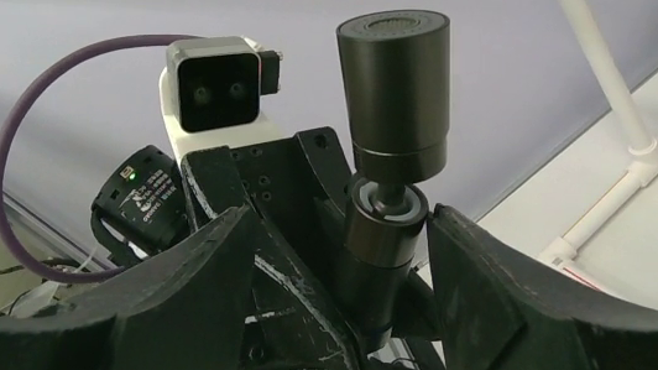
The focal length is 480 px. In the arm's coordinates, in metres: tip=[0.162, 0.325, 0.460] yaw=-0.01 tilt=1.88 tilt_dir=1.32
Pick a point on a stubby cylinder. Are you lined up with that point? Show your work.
Stubby cylinder: pixel (395, 57)
Where the gripper would land if lowered vertically: (356, 233)
Offset right in the image ≈ 0.043 m
Offset up in the image ≈ -0.014 m (as if seen from straight overhead; perspective puts the point's pixel above the landing spot)
Image right, in the arm's axes = (cos(yaw), sin(yaw)) = (cos(-0.01), sin(-0.01)) = (1.000, -0.010)
Image up, in the arm's axes = (-sin(yaw), cos(yaw)) = (0.010, 1.000)
Move = offset right · image right + offset up · image up = 0.043 · (1.000, -0.010) + (-0.014) · (0.010, 1.000) = (0.043, -0.014) m
Target = tip + move = (0.162, 0.325) + (0.043, -0.014) = (0.205, 0.311) m
Distance to move = √(0.043² + (-0.014)²) = 0.045 m
Lined up (within 0.02 m)? 0.045 ≥ 0.02, so no
